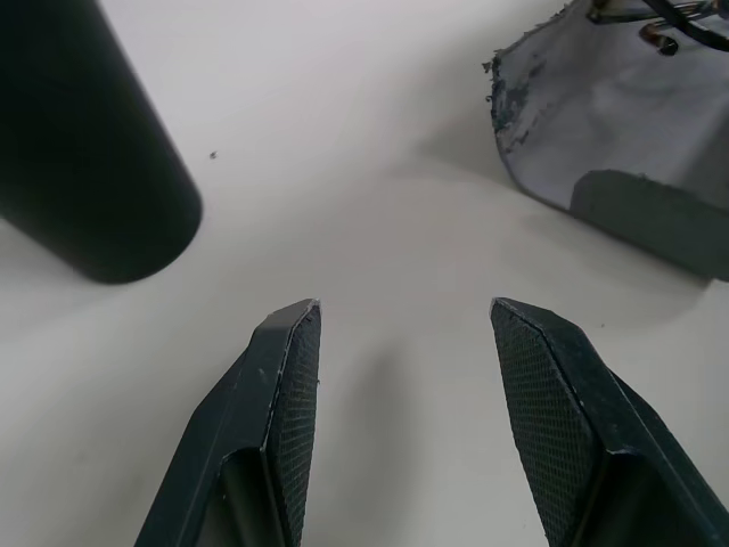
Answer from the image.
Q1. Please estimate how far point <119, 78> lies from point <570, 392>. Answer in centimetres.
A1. 14.8 centimetres

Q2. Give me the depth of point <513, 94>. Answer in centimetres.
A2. 16.9 centimetres

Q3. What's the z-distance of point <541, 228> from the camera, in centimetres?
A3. 16.6 centimetres

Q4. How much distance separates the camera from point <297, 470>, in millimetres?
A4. 72 millimetres

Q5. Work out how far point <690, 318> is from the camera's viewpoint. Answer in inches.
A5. 5.5 inches

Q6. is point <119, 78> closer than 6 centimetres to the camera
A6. No

